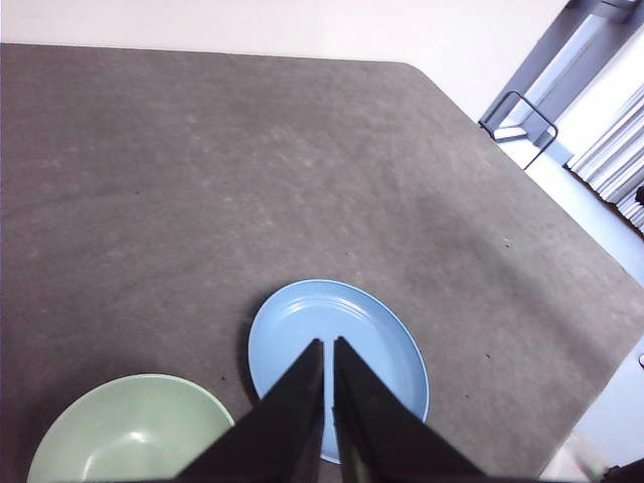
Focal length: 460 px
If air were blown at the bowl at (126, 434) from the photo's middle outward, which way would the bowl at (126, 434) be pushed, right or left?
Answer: Left
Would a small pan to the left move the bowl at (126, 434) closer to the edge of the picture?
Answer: No
